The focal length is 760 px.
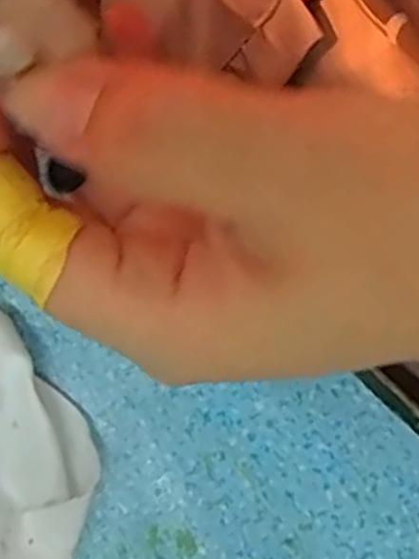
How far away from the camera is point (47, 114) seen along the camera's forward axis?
129 mm

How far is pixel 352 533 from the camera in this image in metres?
0.221

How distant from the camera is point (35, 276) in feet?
0.465

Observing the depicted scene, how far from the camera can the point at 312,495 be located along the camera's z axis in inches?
8.69

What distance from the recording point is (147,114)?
0.117m

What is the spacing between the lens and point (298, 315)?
0.141m

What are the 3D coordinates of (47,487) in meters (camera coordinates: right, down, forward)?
(-0.043, 0.053, 0.201)

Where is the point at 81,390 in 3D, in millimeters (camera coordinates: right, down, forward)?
(-36, 31, 215)

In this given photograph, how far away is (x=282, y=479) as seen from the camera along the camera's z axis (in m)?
0.220

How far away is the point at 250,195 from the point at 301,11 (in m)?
0.210

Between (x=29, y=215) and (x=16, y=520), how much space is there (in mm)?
96

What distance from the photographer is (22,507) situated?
0.203 metres

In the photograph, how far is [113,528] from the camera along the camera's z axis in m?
0.214

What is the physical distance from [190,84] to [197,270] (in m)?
0.036

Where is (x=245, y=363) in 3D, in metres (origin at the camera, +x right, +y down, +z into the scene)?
(0.006, 0.015, 0.146)
